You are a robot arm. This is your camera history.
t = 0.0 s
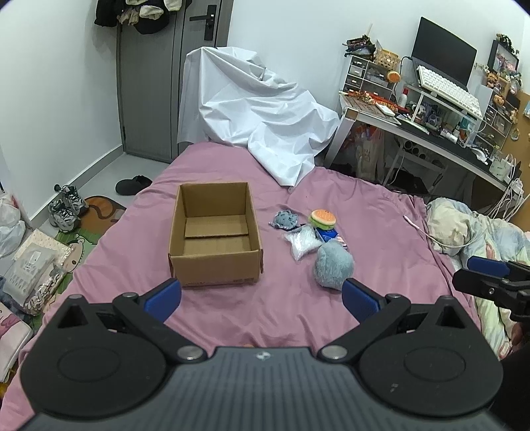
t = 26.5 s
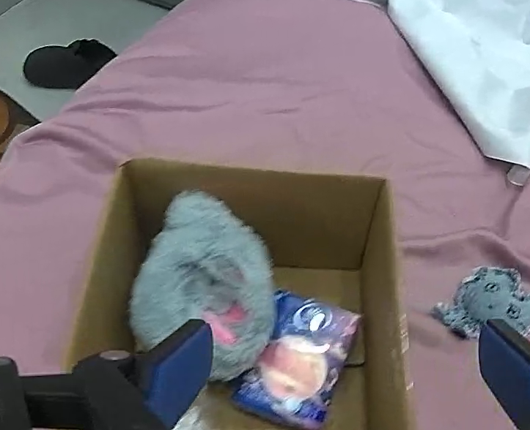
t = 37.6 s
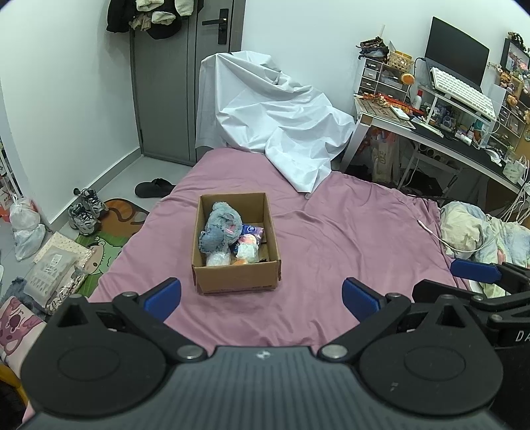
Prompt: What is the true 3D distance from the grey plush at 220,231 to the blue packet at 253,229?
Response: Roughly 87 millimetres

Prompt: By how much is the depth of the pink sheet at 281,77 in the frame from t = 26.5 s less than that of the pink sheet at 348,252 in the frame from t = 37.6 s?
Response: 80 millimetres

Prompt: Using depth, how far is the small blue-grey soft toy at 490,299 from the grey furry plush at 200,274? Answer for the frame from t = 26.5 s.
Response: Roughly 196 millimetres

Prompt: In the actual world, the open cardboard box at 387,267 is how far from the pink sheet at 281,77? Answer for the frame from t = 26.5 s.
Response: Roughly 272 millimetres

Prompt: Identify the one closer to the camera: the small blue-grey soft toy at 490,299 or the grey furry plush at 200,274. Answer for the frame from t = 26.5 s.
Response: The grey furry plush

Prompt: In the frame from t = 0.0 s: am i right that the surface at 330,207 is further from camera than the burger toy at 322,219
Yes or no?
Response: Yes

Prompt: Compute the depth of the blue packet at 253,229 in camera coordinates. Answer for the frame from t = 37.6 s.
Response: Roughly 562 millimetres

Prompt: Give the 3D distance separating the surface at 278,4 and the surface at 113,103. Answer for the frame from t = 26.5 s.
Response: Roughly 225 millimetres

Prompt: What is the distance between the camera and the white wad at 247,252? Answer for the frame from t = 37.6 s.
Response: Roughly 501 millimetres

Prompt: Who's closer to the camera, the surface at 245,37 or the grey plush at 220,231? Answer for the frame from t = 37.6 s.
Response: The grey plush at 220,231

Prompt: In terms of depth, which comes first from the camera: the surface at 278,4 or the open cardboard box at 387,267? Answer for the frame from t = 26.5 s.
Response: The open cardboard box at 387,267

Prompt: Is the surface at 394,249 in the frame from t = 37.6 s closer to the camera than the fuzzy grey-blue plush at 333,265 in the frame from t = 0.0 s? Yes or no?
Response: No

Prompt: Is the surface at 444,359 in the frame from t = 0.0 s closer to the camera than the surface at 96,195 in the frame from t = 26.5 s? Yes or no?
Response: Yes

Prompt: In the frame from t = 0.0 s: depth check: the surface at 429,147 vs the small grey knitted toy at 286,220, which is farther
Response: The surface at 429,147

